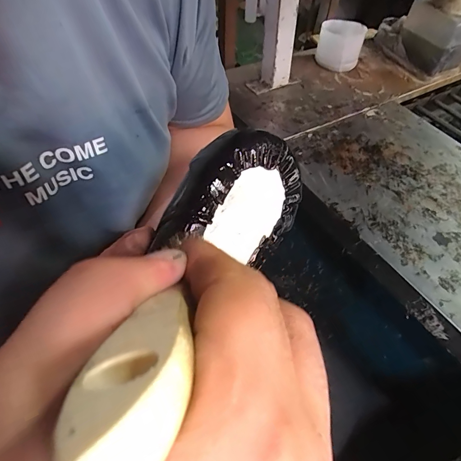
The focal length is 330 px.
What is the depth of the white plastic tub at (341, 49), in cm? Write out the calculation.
Opposite edges: (346, 20), (334, 71)
Actual size ≈ 11.1 cm
Size in pixels = √((346 - 334)² + (71 - 20)²) = 52 px
Distance from the camera = focal length · actual size / size in pixels = 330 · 11.1 / 52 = 70.4 cm
